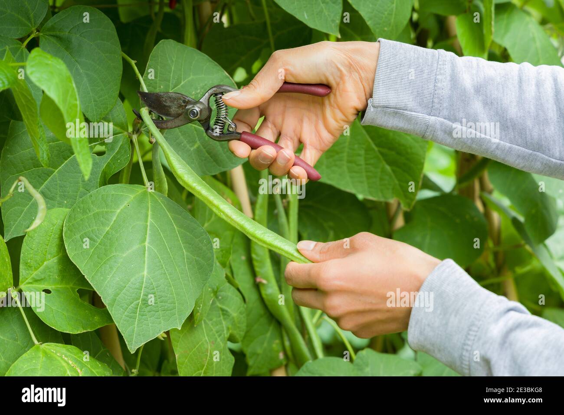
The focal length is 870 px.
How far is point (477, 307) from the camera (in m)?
0.78
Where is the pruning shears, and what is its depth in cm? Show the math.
Location: (221, 124)
Endpoints: (135, 110), (326, 95)
Apparent size = sqrt((326 - 135)^2 + (110 - 95)^2) = 192 px
Real size ≈ 19.9 cm
Distance from the camera = focal length * real size / apparent size = 870 * 19.9 / 192 = 90.2 cm
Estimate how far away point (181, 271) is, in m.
0.82
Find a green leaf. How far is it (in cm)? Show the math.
Location: (139, 258)
Endpoints: (95, 190), (181, 323)
Apparent size = sqrt((181 - 95)^2 + (323 - 190)^2) = 158 px
Real size ≈ 14.8 cm
Distance from the camera = focal length * real size / apparent size = 870 * 14.8 / 158 = 81.5 cm
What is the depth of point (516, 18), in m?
1.18
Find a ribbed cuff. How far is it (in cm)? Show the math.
Location: (449, 315)
Endpoints: (443, 362), (457, 266)
Apparent size = sqrt((457 - 443)^2 + (362 - 266)^2) = 97 px
Real size ≈ 8.9 cm
Distance from the camera = focal length * real size / apparent size = 870 * 8.9 / 97 = 79.8 cm
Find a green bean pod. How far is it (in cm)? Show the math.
Location: (219, 201)
Endpoints: (140, 111), (307, 262)
Apparent size = sqrt((307 - 140)^2 + (262 - 111)^2) = 225 px
Real size ≈ 21.1 cm
Distance from the camera = focal length * real size / apparent size = 870 * 21.1 / 225 = 81.6 cm
